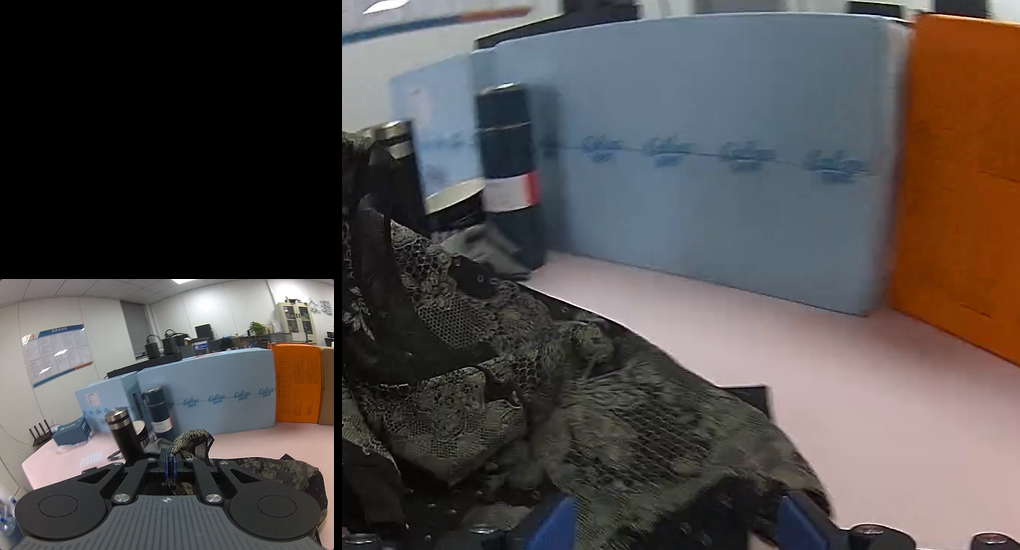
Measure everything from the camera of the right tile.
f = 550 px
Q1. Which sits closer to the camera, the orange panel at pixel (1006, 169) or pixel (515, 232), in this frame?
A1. the orange panel at pixel (1006, 169)

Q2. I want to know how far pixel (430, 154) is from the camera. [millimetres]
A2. 991 millimetres

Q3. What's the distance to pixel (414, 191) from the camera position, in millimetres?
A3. 626 millimetres

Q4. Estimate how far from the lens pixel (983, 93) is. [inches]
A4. 16.0 inches

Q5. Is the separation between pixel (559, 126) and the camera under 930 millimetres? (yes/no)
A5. yes

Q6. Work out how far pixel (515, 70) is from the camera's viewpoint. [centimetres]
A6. 68.2 centimetres

